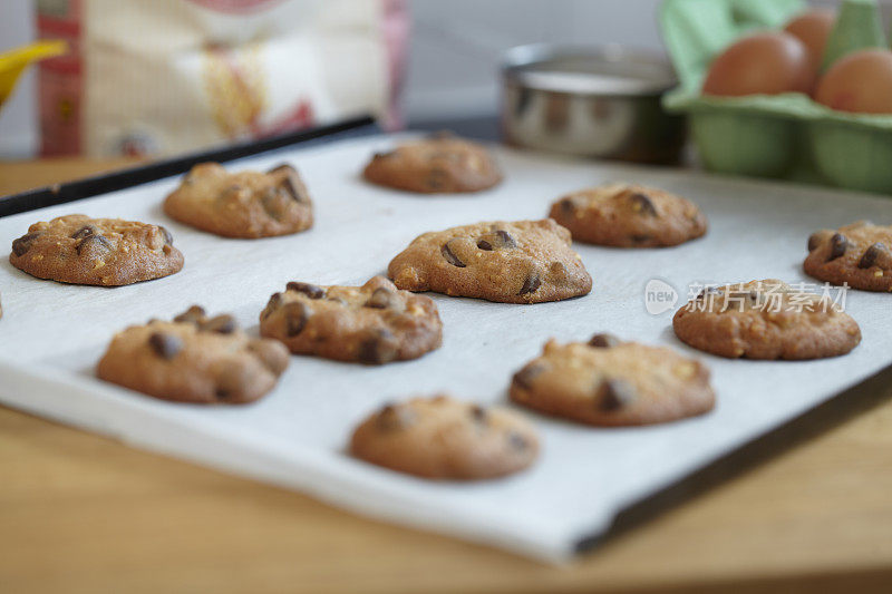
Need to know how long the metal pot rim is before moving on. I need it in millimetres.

Approximately 82 millimetres.

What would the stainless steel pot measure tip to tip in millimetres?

Roughly 83 millimetres at its longest.

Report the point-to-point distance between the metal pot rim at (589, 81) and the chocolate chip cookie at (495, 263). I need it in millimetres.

Straight line: 216 millimetres.

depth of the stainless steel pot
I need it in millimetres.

The depth is 691 millimetres.

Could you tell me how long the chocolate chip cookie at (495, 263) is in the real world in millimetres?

Best guess, 68 millimetres.

